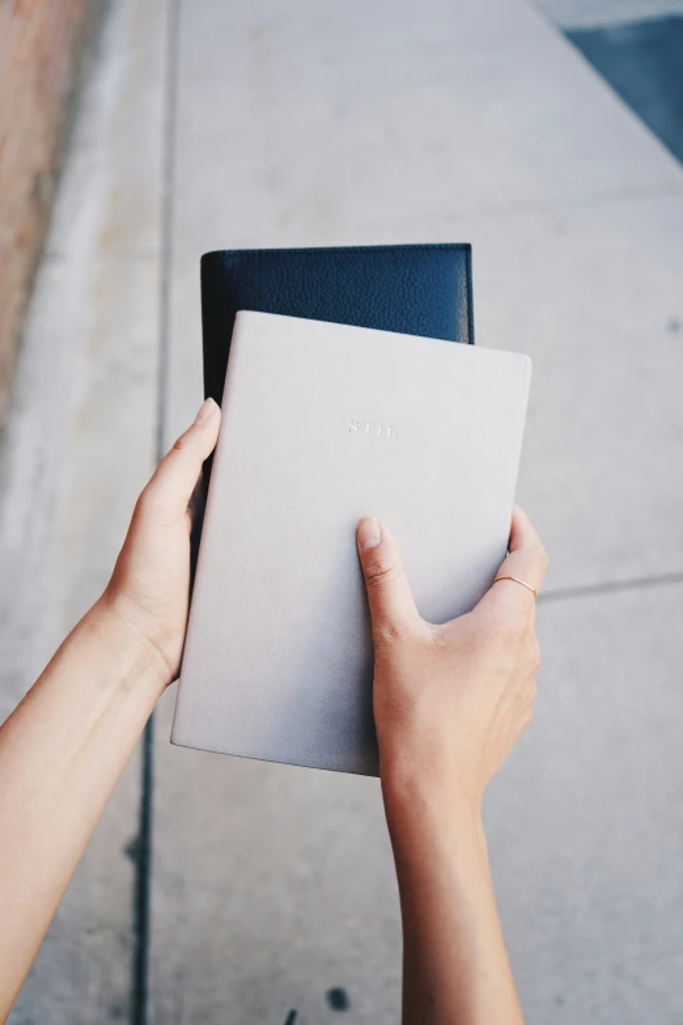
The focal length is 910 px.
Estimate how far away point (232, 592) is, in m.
0.43
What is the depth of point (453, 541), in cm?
42.7
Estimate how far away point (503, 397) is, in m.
0.43
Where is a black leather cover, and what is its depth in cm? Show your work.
Pixel: (335, 291)
Endpoints: (202, 301), (469, 283)
Span in pixels = sqrt((469 - 202)^2 + (301 - 283)^2) = 268 px
Real span: about 14.3 cm
Distance from the camera = focal length * real span / span in pixels = 910 * 14.3 / 268 = 48.6 cm
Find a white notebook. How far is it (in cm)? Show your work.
Pixel: (309, 509)
Endpoints: (234, 753), (419, 341)
Span in pixels = sqrt((419 - 234)^2 + (753 - 341)^2) = 452 px
Real span: about 21.3 cm
Distance from the camera = focal length * real span / span in pixels = 910 * 21.3 / 452 = 42.9 cm
